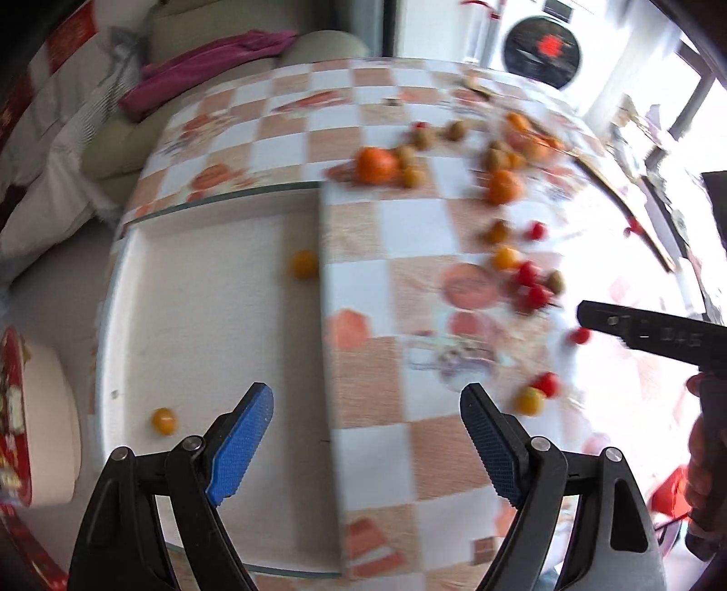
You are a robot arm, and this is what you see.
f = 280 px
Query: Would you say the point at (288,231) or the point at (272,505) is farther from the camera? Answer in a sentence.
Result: The point at (288,231) is the farther one.
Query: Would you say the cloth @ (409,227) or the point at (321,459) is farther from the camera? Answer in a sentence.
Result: The cloth @ (409,227) is the farther one.
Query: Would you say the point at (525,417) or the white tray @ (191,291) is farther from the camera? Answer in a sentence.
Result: The white tray @ (191,291) is the farther one.
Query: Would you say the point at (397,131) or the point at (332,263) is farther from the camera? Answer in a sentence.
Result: The point at (397,131) is the farther one.
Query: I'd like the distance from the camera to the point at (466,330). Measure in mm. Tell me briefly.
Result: About 206mm from the camera.
